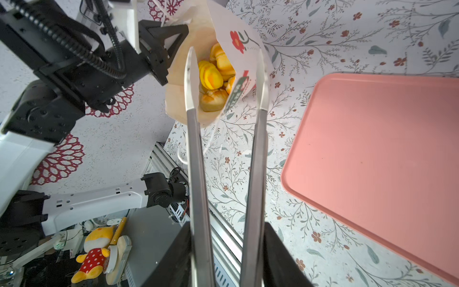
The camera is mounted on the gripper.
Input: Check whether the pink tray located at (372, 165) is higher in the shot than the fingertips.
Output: Yes.
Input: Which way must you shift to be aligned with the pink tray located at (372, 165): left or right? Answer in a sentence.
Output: The pink tray located at (372, 165) lies to the gripper's right.
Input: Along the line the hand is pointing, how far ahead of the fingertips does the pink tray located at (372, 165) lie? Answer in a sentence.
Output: Measured along the approach axis, the fingertips are short of the pink tray located at (372, 165) by 6.9 in.
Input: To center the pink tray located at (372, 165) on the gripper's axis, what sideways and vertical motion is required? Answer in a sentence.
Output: The sideways and vertical offset from the gripper's axis to the pink tray located at (372, 165) is 10.4 in right and 3.3 in down.
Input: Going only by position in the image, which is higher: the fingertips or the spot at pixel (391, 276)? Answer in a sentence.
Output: In the image, the fingertips appear higher than the spot at pixel (391, 276).
